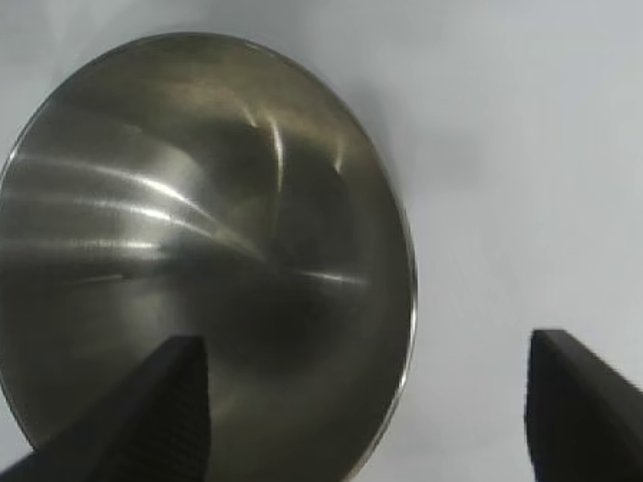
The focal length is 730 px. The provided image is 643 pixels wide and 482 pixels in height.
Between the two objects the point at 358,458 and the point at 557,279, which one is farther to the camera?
the point at 557,279

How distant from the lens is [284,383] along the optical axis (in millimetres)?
366

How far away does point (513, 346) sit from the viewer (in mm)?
341

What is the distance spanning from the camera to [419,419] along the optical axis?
35.5cm

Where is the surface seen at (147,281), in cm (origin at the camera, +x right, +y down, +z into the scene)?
(-8.9, 2.1, 38.4)

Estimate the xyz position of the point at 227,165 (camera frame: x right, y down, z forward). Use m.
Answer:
(-0.048, -0.038, 0.374)

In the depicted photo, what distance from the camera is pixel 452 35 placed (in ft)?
1.154

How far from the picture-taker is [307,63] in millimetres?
376

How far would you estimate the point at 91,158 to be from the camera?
350 millimetres

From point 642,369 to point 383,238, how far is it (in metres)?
0.127

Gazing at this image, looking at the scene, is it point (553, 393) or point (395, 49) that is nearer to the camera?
point (553, 393)

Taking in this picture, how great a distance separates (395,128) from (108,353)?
17.6 centimetres

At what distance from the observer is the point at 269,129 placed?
35.8 cm

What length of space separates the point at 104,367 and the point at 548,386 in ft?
0.940

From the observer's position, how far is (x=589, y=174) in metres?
0.331

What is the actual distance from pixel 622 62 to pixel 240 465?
0.816 ft

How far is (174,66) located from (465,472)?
0.227m

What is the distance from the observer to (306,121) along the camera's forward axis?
338 millimetres

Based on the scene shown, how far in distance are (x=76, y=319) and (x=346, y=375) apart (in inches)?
5.11

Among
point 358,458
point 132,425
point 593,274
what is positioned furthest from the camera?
point 593,274

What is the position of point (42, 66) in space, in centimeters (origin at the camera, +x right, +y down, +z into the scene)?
(-16.0, -10.1, 42.8)

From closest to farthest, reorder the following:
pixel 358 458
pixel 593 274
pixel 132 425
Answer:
pixel 132 425
pixel 358 458
pixel 593 274
